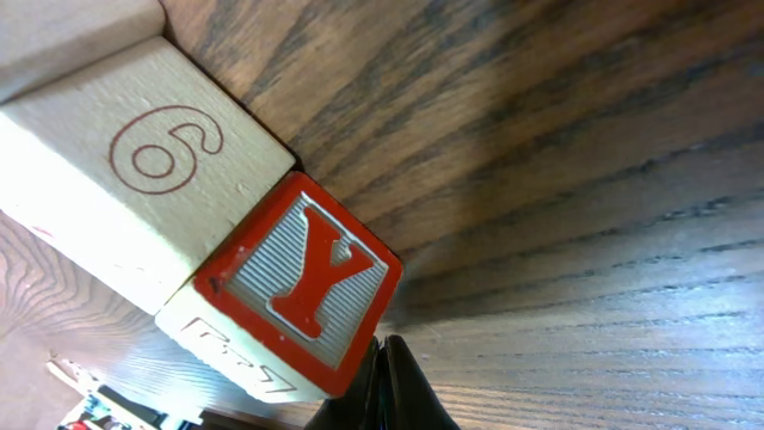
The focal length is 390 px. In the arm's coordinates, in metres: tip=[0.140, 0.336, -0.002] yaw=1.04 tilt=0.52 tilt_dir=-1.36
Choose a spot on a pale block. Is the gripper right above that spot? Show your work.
Pale block: pixel (141, 163)
Spot straight below the gripper: (391, 326)
Offset right in the picture ≈ -0.031 m
Offset up in the picture ≈ 0.058 m
Picture right, in the arm's axes = (cos(yaw), sin(yaw)) = (cos(1.04), sin(1.04)) = (0.506, 0.862)
Picture up, in the arm's axes = (-sin(yaw), cos(yaw)) = (-0.862, 0.506)
Move = offset right × picture right + offset up × picture up = -0.031 × (0.506, 0.862) + 0.058 × (-0.862, 0.506) = (-0.066, 0.003) m
New position = tip + move = (0.140, 0.336) + (-0.066, 0.003) = (0.074, 0.339) m
Distance to move = √((-0.066)² + 0.003²) = 0.066 m
Lined up (within 0.02 m)? 0.066 ≥ 0.02, so no
